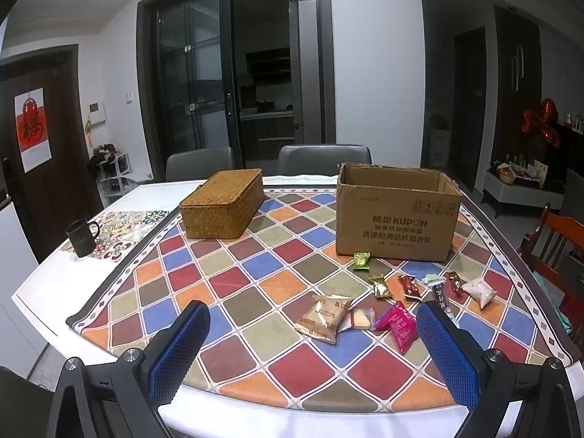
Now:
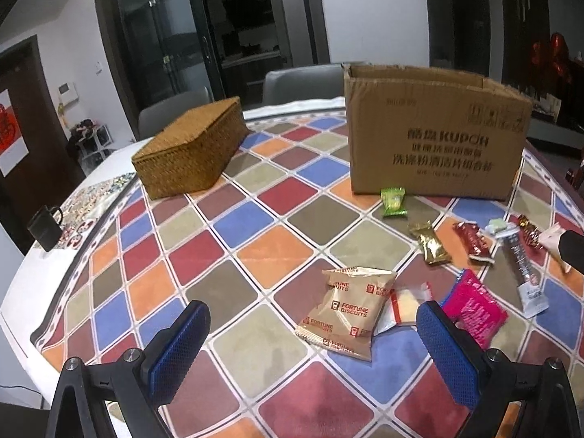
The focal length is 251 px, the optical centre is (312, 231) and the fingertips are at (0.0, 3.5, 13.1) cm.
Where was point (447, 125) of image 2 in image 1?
[398, 213]
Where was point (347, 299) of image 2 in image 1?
[324, 308]
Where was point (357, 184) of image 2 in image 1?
[339, 248]
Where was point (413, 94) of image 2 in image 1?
[377, 195]
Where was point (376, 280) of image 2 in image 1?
[341, 300]
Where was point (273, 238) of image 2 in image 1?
[282, 276]
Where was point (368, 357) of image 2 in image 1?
[334, 342]
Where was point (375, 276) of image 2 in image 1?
[341, 299]
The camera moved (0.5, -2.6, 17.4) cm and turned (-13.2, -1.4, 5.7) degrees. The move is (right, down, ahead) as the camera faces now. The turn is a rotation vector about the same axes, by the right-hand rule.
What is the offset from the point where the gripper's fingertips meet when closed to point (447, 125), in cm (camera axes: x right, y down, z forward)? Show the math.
In image 1: (398, 213)
Lens distortion: too large to triangulate
Depth ~ 22.7 cm
Right of the camera ~ 14.7 cm
Down from the camera ~ -11.6 cm
From the fingertips = (right, down, depth) - fingertips = (14.7, -11.6, 22.7) - (0.0, 3.5, 13.1) = (14.7, -15.1, 9.6) cm
Between the fingers? no
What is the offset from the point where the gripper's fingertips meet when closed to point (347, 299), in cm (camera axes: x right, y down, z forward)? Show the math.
In image 1: (324, 308)
Lens distortion: small
With the camera's turn undone = (324, 308) rotated by (13.2, 1.4, -5.7) degrees = (334, 246)
Disparity in y = 246 - 299 = -53 px
Pixels from centre = 246 - 231 = 15 px
Depth = (focal length * move down - pixels from centre * move ahead) / disparity = (251 * (-2.6) - 15 * 17.4) / (-53) = (-652.6 - 261) / (-53) = -913.6 / (-53) = 17.2 cm
Right of the camera ~ 2.4 cm
Down from the camera ~ 4.9 cm
From the fingertips = (right, down, depth) - fingertips = (2.4, 4.9, 17.2) - (0.0, 3.5, 13.1) = (2.4, 1.4, 4.1) cm
Between the fingers? no
